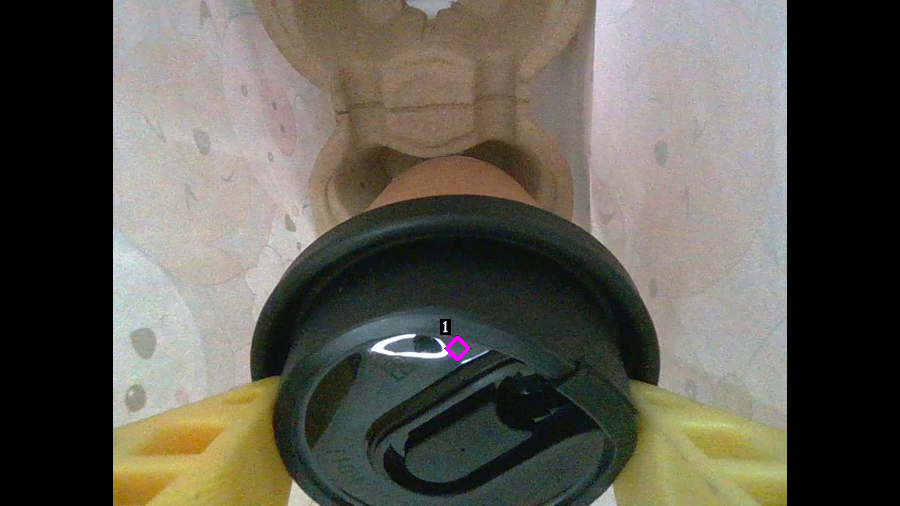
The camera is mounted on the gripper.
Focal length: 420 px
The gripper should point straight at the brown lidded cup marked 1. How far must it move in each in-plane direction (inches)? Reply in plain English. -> To aim the arm at the brown lidded cup marked 1, jog it 0.0 in right and 1.1 in up.
